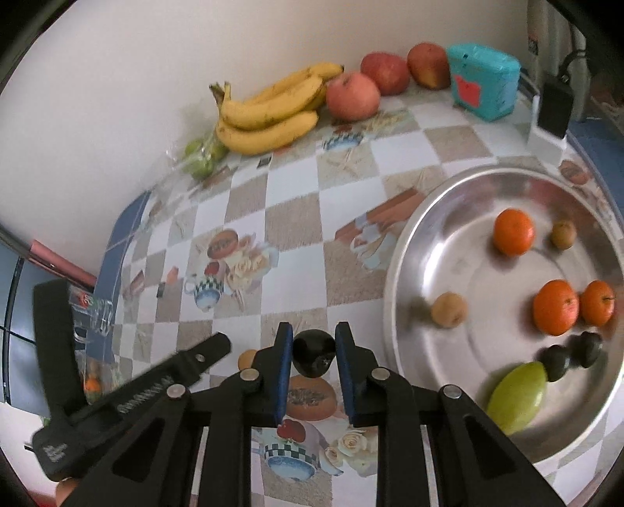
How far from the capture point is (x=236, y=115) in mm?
284

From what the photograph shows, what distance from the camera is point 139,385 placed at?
0.09m

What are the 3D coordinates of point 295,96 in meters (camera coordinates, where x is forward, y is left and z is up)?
(0.257, 0.020, 0.228)

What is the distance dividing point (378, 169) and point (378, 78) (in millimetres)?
167

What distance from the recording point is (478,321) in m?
0.14

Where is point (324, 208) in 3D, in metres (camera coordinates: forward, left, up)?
(0.235, -0.014, 0.060)

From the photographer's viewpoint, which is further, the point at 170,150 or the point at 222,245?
the point at 170,150

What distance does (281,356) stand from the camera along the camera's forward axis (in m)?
0.09

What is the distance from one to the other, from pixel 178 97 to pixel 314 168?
354mm

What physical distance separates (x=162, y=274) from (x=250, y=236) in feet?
0.59

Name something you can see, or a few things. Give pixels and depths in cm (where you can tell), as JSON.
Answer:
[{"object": "small dark round fruit", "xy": [314, 353], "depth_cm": 11.7}, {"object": "green fruit", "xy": [517, 396]}, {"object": "metal plate", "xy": [410, 242], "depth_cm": 15.6}, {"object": "teal box", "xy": [484, 80]}]

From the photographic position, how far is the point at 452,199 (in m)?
0.16

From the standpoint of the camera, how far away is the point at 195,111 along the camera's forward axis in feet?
1.20

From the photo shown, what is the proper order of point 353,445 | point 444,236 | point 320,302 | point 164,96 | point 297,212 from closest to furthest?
point 353,445
point 444,236
point 320,302
point 297,212
point 164,96

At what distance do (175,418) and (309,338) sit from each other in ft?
0.26

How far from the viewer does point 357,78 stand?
0.23m

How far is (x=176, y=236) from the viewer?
0.34m

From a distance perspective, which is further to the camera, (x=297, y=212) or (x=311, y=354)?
(x=297, y=212)
